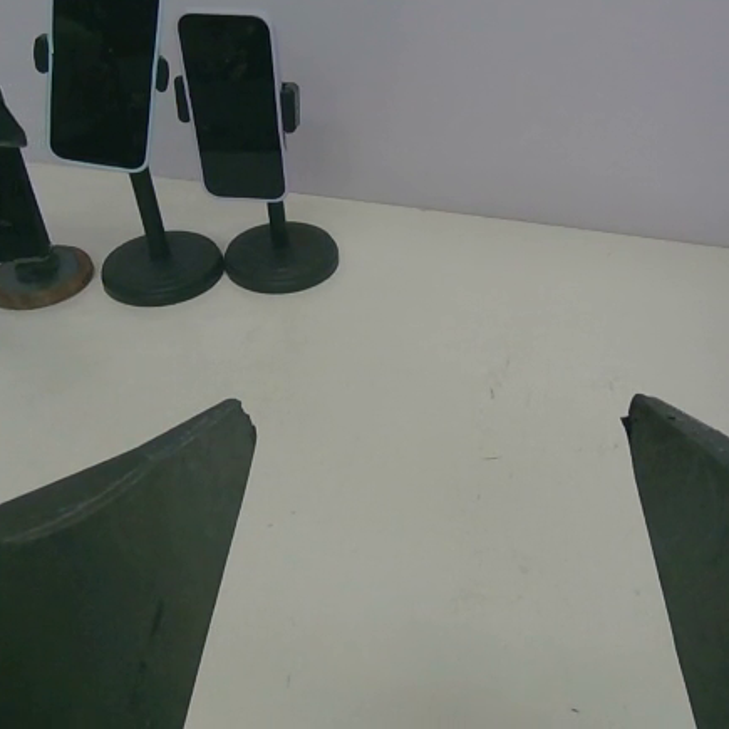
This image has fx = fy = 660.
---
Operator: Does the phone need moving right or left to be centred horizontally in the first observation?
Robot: right
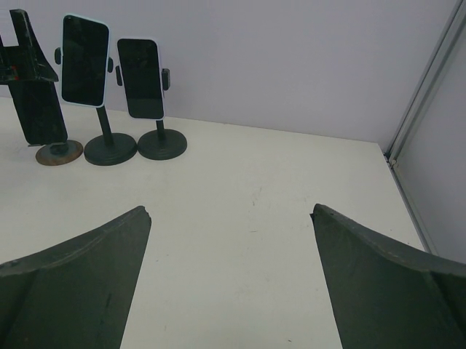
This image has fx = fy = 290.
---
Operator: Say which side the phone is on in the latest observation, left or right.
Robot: left
